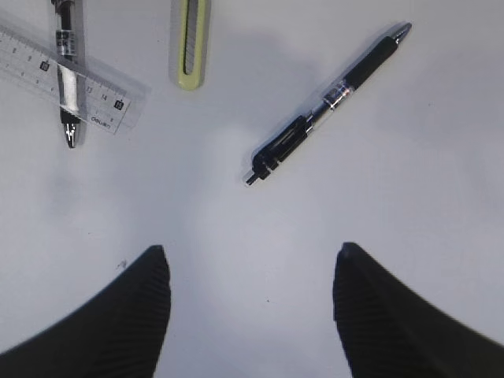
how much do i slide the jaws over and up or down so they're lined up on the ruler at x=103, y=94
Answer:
Left 8.9 cm, up 1.7 cm.
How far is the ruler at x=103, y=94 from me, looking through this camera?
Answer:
~24.5 cm.
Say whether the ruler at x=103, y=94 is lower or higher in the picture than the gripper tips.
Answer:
Higher.
